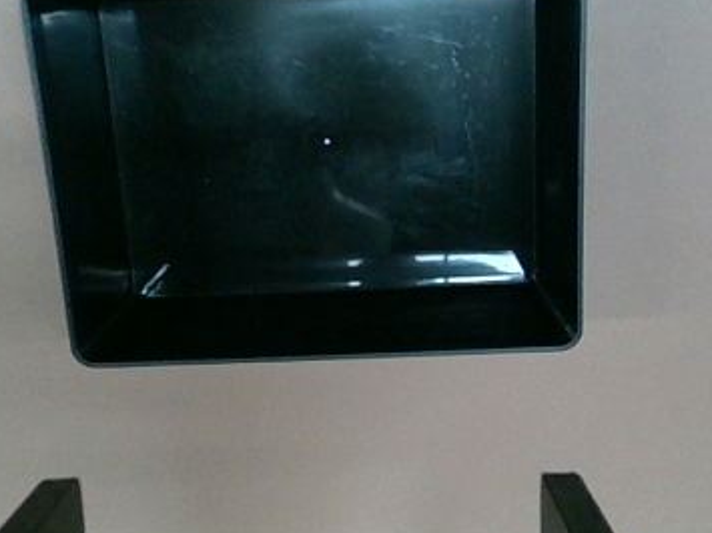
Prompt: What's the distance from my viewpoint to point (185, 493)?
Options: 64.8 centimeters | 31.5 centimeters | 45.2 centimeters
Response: 64.8 centimeters

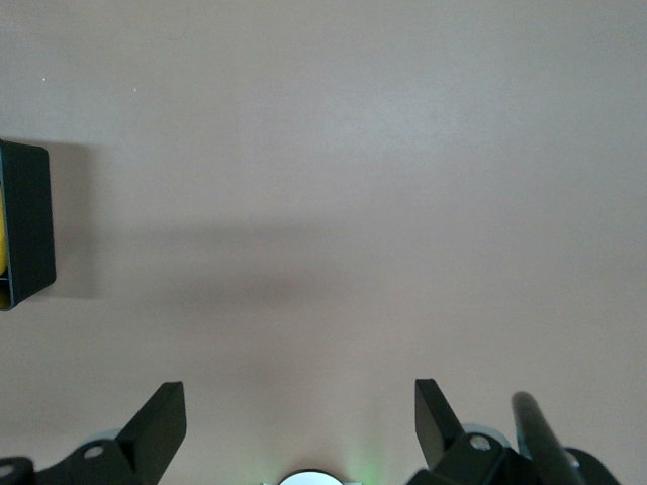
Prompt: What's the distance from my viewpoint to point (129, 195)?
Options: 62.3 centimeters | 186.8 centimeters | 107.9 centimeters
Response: 62.3 centimeters

